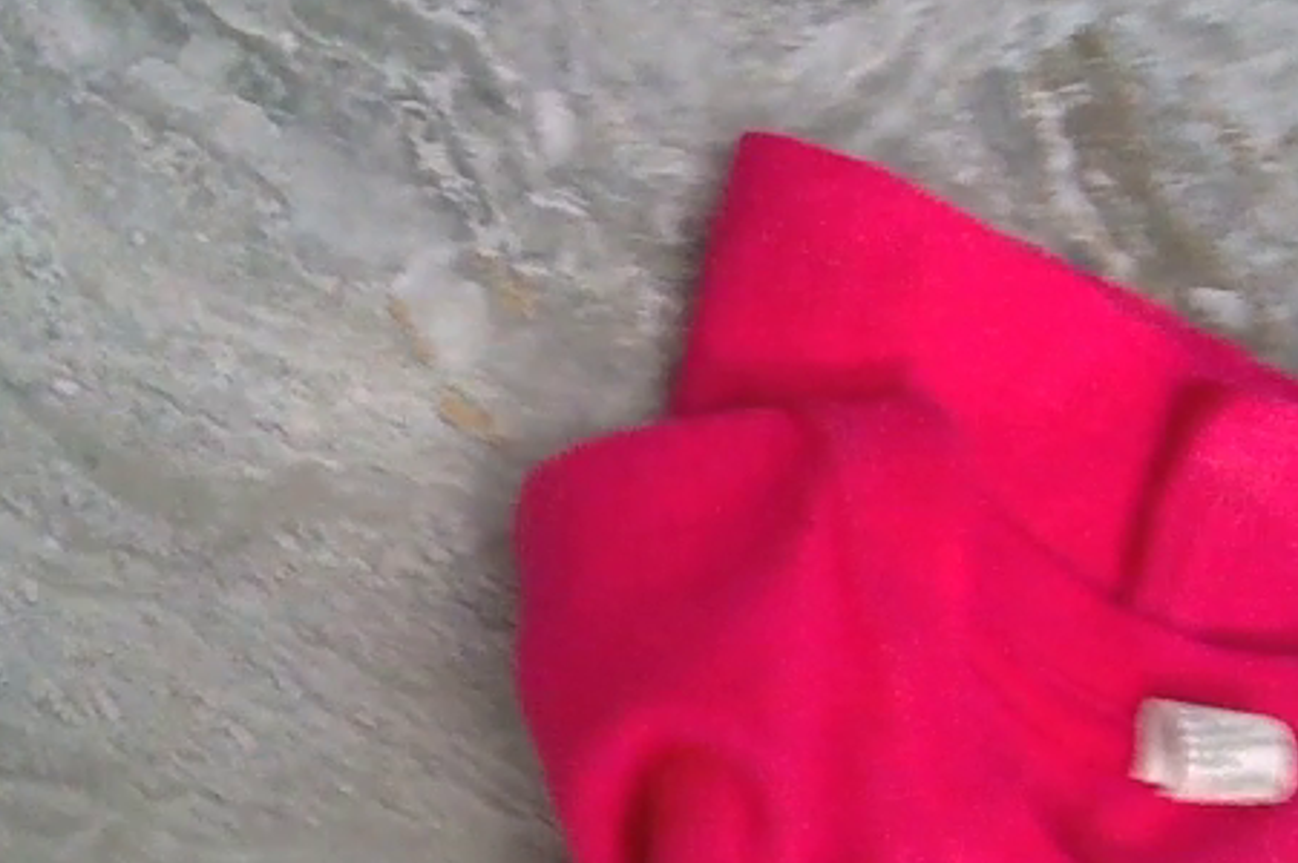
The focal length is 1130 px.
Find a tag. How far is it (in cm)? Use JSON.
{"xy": [1215, 752], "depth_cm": 20.9}
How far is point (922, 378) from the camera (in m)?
0.188
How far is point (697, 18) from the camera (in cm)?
17.4
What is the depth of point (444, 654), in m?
0.168
